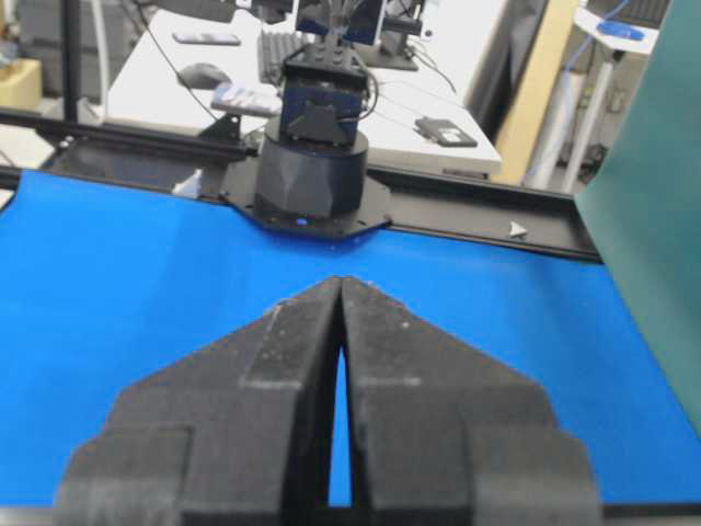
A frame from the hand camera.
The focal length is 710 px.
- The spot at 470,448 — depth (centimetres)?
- 7.9 cm.
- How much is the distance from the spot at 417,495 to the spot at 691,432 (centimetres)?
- 63.7 cm.
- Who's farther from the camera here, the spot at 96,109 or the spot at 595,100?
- The spot at 595,100.
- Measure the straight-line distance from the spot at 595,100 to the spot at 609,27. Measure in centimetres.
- 25.2 cm.
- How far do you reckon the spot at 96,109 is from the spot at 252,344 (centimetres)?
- 113.1 cm.
